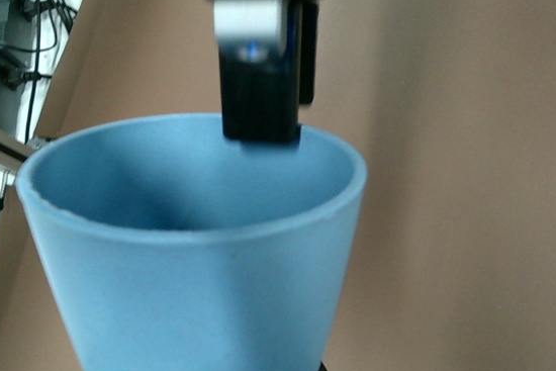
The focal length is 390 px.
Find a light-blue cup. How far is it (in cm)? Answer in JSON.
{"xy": [192, 247], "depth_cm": 6.5}
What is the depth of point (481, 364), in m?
0.418
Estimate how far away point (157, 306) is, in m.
0.073
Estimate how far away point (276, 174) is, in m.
0.124
